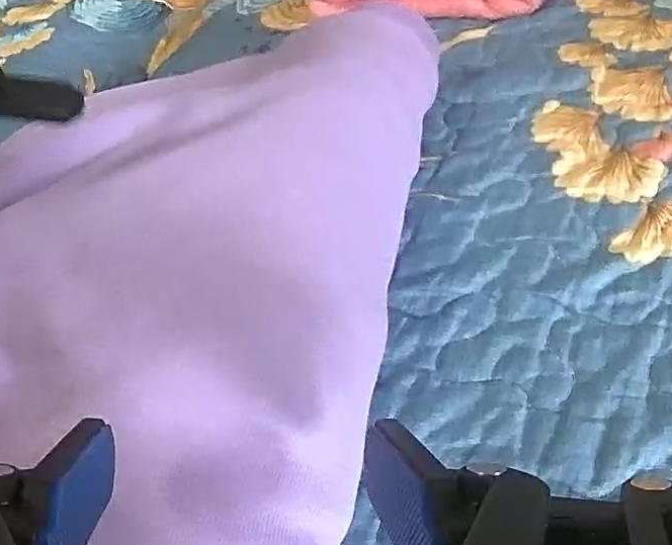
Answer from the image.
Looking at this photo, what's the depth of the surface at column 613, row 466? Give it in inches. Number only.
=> 8.5
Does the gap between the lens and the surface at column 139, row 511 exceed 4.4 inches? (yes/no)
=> yes
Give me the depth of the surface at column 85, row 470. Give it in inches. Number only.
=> 4.3
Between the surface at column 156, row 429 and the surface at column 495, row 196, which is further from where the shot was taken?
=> surface at column 495, row 196
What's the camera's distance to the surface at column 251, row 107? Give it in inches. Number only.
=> 10.7
